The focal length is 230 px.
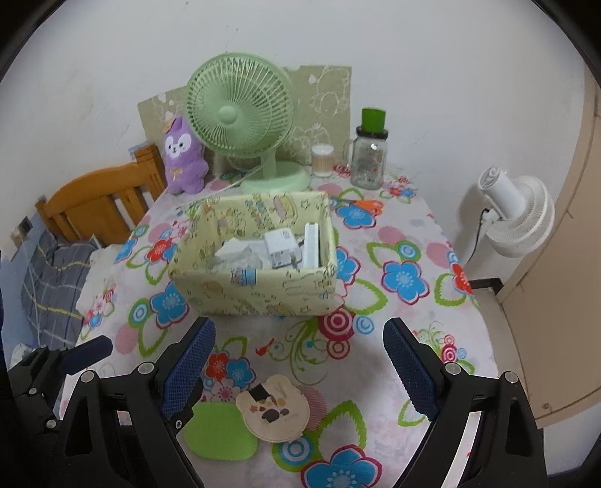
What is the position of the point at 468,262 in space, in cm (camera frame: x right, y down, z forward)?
(86.7, 2.7, 94.7)

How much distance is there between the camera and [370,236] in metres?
0.401

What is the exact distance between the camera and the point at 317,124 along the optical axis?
1.748ft

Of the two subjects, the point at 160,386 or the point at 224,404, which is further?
the point at 224,404

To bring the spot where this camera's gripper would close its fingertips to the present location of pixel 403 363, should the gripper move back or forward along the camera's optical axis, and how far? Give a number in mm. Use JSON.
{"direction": "back", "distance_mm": 43}

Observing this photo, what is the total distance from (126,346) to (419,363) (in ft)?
1.286

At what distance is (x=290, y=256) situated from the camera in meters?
0.338

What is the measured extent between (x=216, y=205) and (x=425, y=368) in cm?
35.4

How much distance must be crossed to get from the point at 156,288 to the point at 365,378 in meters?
0.359

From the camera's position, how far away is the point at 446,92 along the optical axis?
1.352 ft

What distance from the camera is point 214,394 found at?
0.234 metres

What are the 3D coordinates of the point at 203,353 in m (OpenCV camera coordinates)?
(-0.045, 0.046, 0.096)

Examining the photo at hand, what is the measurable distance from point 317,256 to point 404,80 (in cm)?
52.4

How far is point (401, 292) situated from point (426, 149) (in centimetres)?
49.3

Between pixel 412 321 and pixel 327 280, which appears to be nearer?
pixel 327 280

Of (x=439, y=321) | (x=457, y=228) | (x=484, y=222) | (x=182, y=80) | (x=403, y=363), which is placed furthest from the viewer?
(x=457, y=228)

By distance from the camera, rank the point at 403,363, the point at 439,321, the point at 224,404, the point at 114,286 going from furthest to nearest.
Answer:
the point at 114,286
the point at 439,321
the point at 224,404
the point at 403,363

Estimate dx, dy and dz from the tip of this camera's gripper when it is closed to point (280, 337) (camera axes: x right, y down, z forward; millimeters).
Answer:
(-25, 67, 156)

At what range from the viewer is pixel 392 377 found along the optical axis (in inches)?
9.29

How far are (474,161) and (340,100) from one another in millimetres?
485

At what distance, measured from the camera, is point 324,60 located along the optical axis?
40.0 centimetres

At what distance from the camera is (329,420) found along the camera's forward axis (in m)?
0.209

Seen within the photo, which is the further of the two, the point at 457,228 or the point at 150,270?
the point at 457,228

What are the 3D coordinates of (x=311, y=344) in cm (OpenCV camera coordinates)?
(1.6, 11.0, 27.7)

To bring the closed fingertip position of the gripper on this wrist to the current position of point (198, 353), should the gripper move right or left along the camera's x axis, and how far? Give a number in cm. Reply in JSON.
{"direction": "left", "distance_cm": 4.6}

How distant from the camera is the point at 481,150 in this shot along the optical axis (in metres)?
0.516

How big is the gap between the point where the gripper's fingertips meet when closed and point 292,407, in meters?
0.153
